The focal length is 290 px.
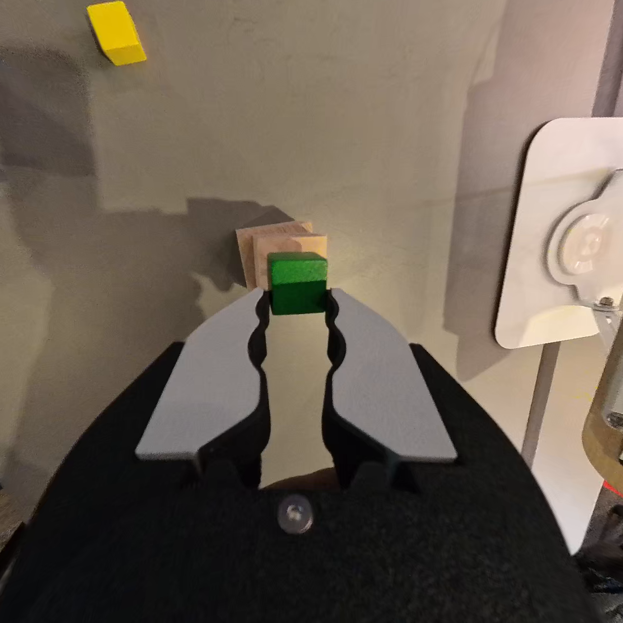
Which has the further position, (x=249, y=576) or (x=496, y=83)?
(x=496, y=83)

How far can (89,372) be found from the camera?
0.23 metres

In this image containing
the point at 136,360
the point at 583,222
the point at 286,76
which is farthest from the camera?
the point at 583,222

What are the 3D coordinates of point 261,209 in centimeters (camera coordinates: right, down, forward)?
(-4.1, -8.2, 23.2)

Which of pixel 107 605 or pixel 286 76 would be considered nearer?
pixel 107 605

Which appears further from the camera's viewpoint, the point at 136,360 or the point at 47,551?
the point at 136,360

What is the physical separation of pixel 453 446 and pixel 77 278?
0.26 metres

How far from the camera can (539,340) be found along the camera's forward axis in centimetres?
34.9

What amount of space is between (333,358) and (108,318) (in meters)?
0.21

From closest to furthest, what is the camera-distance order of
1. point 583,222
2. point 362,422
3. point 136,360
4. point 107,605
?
1. point 107,605
2. point 362,422
3. point 136,360
4. point 583,222

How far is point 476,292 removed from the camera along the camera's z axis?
31.1 centimetres

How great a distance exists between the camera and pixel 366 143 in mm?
237

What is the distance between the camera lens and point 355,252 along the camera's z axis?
263 millimetres

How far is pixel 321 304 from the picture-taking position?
0.441 ft

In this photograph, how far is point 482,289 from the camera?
1.021 feet

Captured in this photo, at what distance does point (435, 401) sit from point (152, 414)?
0.231 feet

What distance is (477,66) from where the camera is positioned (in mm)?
241

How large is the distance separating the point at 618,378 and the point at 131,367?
1.199 ft

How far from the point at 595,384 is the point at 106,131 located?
60.4 centimetres

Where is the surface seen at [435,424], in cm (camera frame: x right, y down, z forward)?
(2.9, 2.7, 7.0)

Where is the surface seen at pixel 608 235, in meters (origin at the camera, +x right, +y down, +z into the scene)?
(0.305, -0.079, 0.314)

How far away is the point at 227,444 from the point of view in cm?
6.5

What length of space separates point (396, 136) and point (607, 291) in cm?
31.2
